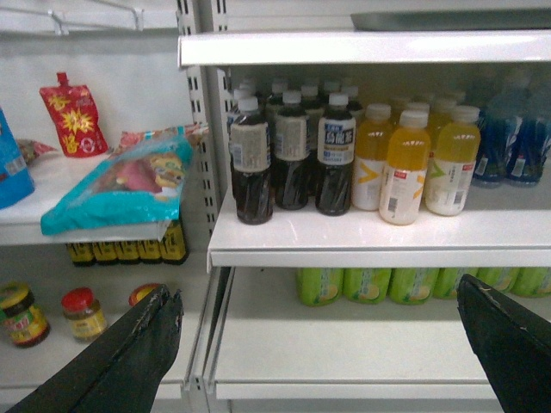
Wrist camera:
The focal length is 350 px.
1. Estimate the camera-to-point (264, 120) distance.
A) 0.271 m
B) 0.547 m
B)
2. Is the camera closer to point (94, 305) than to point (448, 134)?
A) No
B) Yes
A)
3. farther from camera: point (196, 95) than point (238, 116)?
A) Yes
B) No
A)
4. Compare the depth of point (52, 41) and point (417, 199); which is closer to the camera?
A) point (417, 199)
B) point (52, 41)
A)
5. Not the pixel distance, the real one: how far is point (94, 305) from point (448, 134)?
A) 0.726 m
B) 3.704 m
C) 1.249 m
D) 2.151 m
A)
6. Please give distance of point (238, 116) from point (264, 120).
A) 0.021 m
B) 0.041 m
B)
